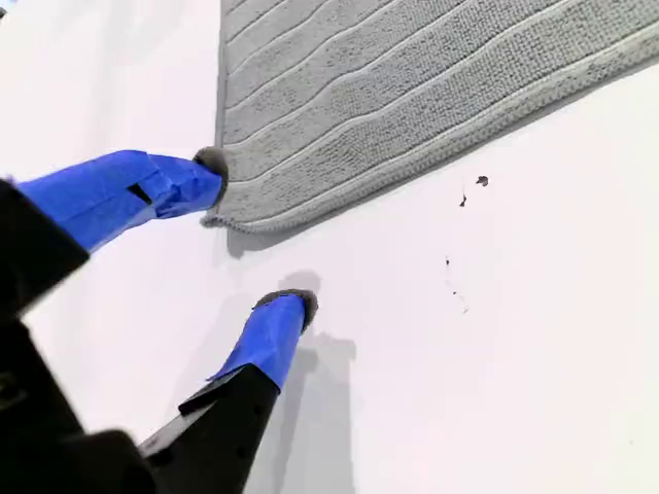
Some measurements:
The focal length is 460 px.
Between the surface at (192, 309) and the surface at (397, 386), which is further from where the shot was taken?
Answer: The surface at (192, 309).
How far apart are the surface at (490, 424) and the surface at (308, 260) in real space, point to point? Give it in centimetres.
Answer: 8.6 centimetres.
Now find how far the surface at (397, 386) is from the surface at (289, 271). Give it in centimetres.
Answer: 6.3 centimetres.
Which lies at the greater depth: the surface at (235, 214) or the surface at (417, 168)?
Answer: The surface at (235, 214).
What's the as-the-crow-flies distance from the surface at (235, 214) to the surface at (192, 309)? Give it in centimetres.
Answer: 4.6 centimetres.
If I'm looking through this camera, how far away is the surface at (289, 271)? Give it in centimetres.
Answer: 18.4 centimetres.
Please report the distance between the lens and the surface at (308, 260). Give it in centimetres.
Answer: 18.1 centimetres.
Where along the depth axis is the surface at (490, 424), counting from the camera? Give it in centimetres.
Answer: 12.9 centimetres.
